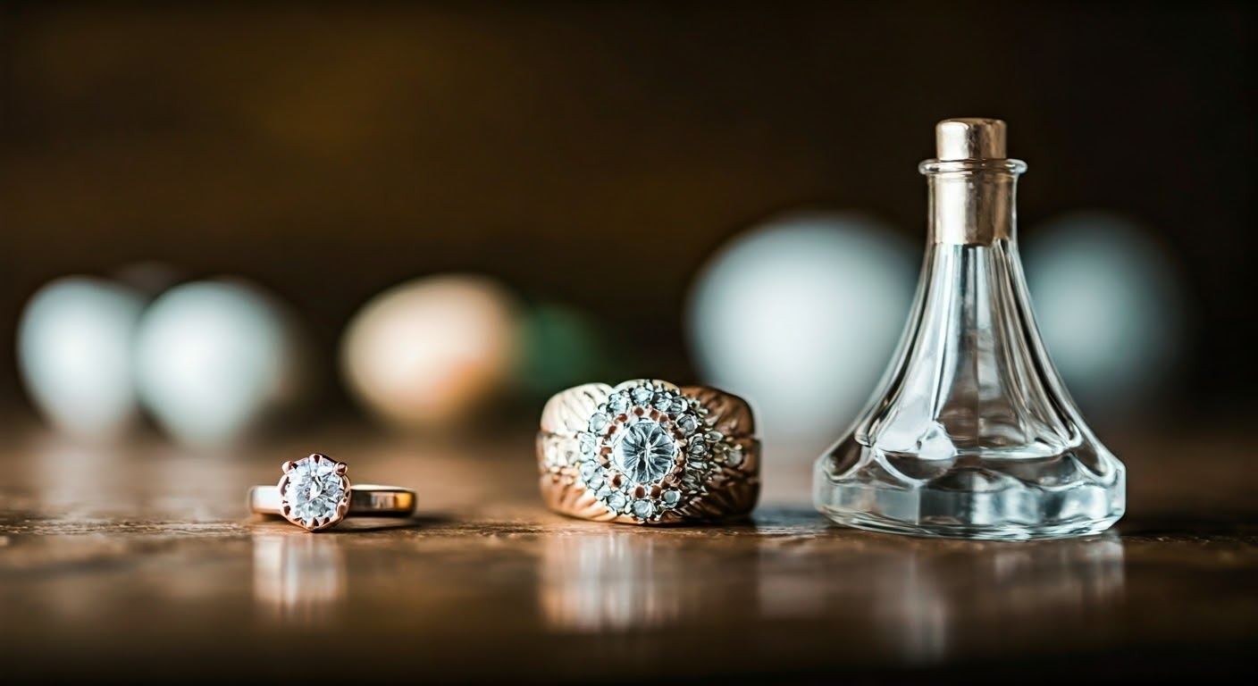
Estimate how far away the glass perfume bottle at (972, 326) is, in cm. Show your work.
Opposite edges: (969, 117), (969, 538)
Actual size ≈ 4.6 cm
Apparent size = 538 - 117 = 421 px
Focal length ≈ 2220 px
Distance from the camera = focal length * actual size / apparent size = 2220 * 4.6 / 421 = 24.3 cm
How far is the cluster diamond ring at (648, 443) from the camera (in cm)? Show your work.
Opposite edges: (536, 451), (760, 451)
Actual size ≈ 2.5 cm
Apparent size = 760 - 536 = 224 px
Distance from the camera = focal length * actual size / apparent size = 2220 * 2.5 / 224 = 24.8 cm
